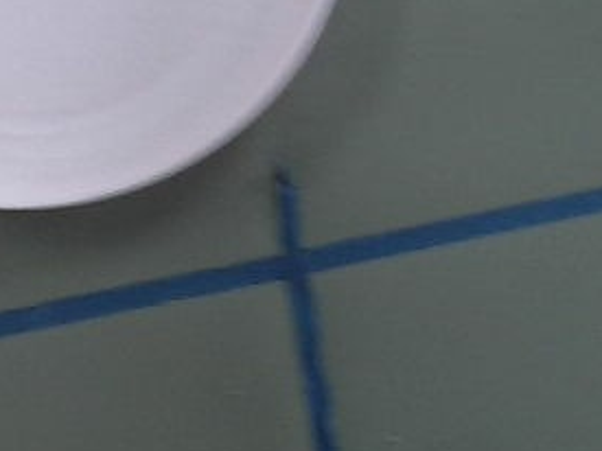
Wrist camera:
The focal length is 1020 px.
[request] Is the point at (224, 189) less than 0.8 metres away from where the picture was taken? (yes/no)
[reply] yes
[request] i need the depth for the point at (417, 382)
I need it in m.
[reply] Estimated at 0.406 metres.
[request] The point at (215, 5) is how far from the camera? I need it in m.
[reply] About 0.400 metres from the camera.
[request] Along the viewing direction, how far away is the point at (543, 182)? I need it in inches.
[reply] Around 16.5 inches.
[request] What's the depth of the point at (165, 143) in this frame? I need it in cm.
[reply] Roughly 39.1 centimetres from the viewpoint.
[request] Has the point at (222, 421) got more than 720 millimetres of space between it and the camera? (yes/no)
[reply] no
